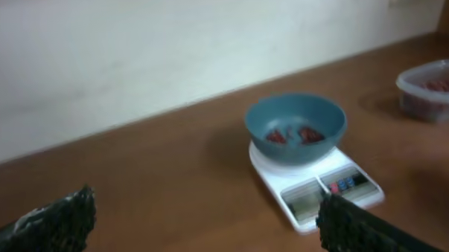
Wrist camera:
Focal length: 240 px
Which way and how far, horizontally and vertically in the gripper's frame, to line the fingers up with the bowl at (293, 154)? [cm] Right by 12.8 centimeters, then down by 14.2 centimeters.
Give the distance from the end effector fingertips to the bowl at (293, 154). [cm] Roughly 30.7 centimeters.
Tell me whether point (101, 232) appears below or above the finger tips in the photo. Below.
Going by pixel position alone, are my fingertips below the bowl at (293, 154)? Yes.
